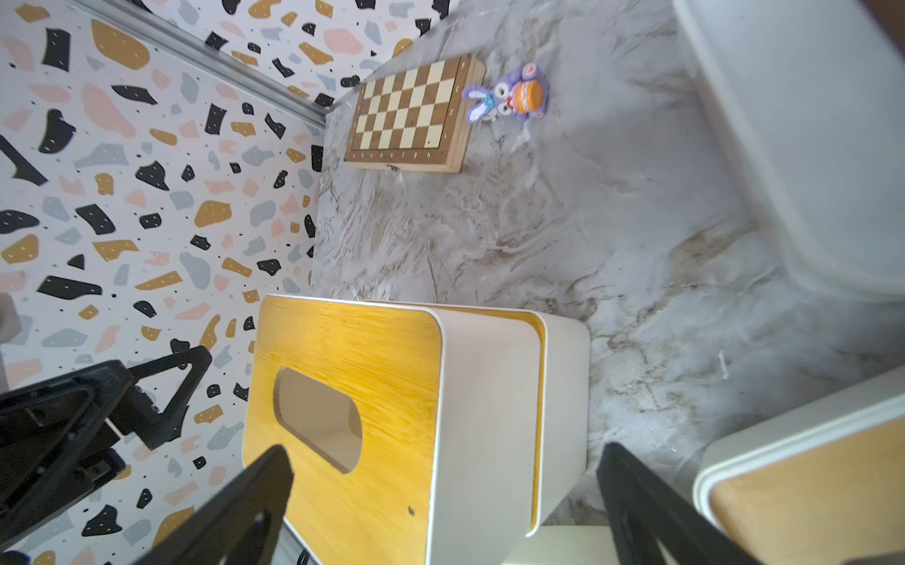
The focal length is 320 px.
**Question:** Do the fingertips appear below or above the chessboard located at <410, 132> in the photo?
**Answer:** Below

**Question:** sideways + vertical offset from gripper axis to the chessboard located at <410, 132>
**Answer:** 2.0 inches to the left / 2.6 inches up

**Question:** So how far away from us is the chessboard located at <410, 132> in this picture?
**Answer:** Approximately 16.3 inches

